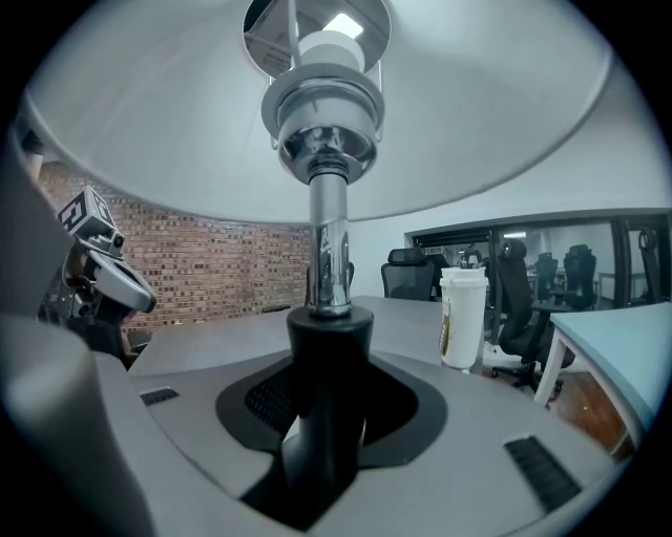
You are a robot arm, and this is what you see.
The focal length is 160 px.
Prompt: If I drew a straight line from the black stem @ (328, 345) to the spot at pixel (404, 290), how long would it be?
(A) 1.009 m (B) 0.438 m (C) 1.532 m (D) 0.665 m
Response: (C)

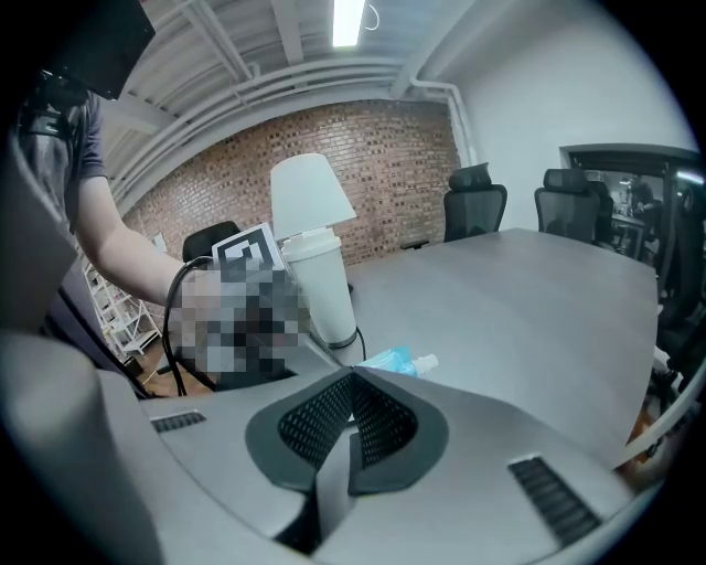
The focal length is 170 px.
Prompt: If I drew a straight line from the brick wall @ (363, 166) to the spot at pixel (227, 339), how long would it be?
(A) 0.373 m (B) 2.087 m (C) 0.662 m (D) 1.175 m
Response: (B)

